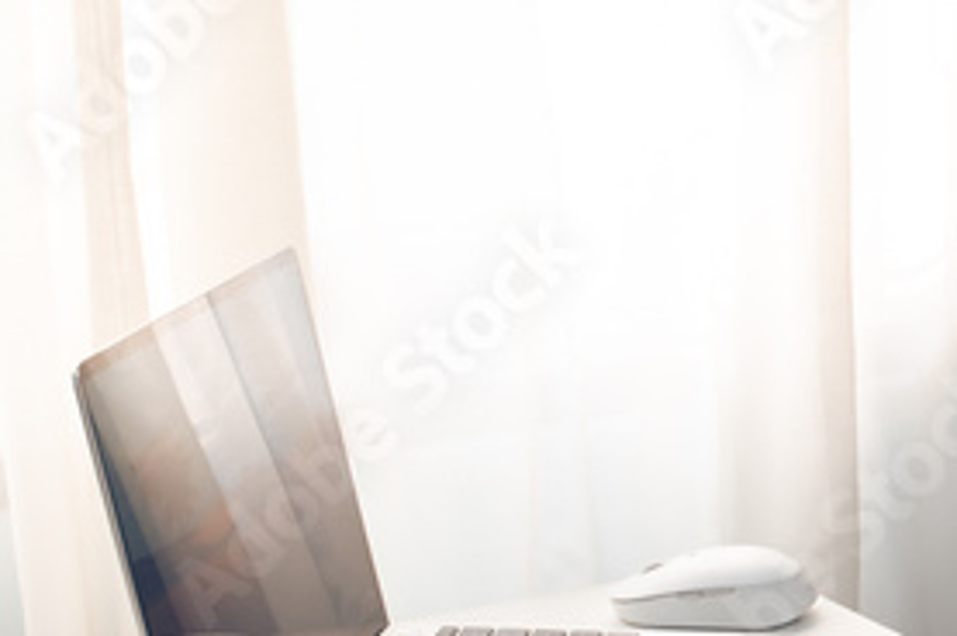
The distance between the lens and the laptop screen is 1.24 m.
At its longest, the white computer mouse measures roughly 0.10 m.
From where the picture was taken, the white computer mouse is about 1.44 m away.
